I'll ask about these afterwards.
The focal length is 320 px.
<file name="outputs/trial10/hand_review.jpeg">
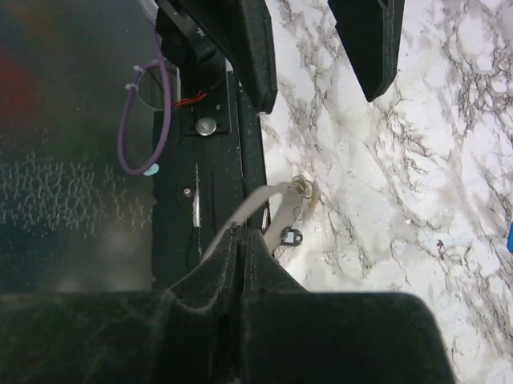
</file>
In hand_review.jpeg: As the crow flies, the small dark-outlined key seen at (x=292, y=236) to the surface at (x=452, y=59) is 0.374 m.
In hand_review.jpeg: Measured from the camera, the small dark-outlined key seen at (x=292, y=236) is 0.403 m away.
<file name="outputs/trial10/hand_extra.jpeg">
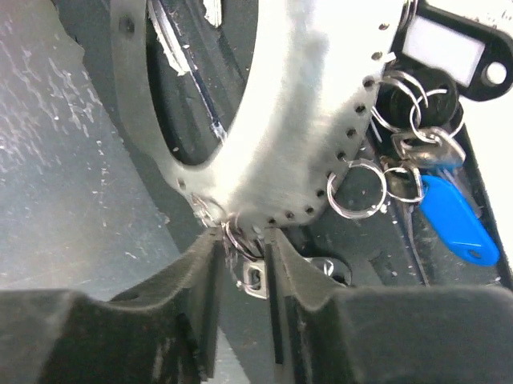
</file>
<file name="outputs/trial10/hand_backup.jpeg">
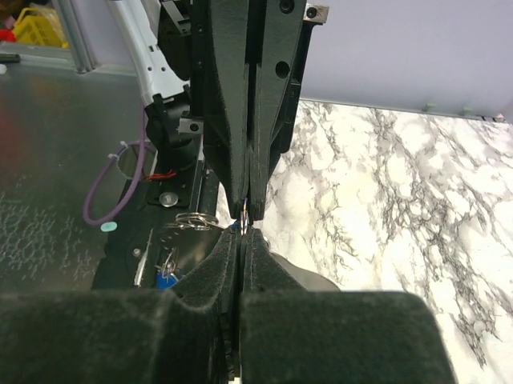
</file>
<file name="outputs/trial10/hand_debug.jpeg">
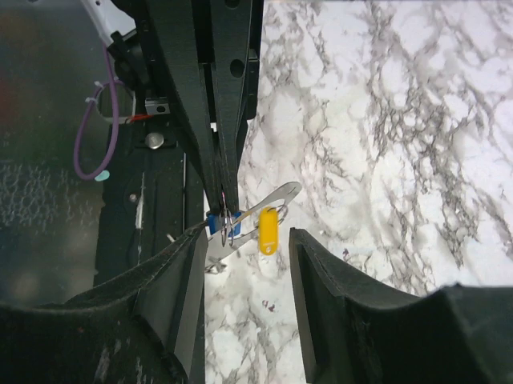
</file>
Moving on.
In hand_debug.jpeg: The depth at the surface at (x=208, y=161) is 0.175 m.
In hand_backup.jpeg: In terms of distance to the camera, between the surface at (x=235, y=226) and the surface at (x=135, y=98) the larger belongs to the surface at (x=135, y=98).
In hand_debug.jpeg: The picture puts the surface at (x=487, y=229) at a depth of 0.486 m.
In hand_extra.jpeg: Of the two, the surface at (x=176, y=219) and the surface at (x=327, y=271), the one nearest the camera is the surface at (x=327, y=271).
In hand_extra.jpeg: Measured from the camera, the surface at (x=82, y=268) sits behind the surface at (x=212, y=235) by 0.119 m.
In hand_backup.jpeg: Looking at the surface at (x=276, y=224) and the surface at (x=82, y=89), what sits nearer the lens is the surface at (x=276, y=224).
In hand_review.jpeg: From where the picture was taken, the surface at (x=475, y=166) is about 0.422 m away.
